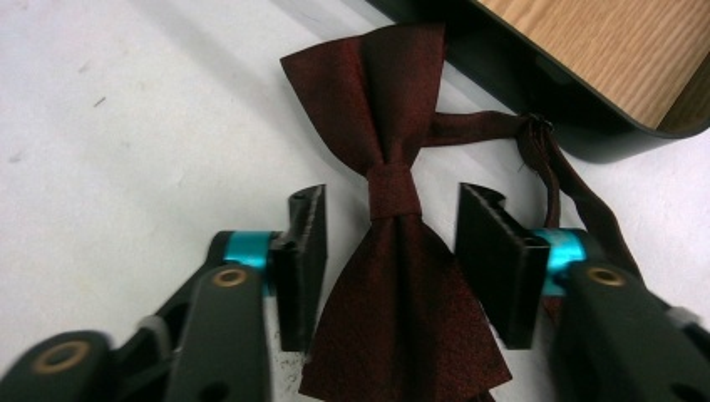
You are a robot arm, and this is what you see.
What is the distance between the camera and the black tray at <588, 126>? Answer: 11.3 cm
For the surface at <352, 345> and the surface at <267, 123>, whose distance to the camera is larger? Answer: the surface at <267, 123>
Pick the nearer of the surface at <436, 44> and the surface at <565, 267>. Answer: the surface at <565, 267>
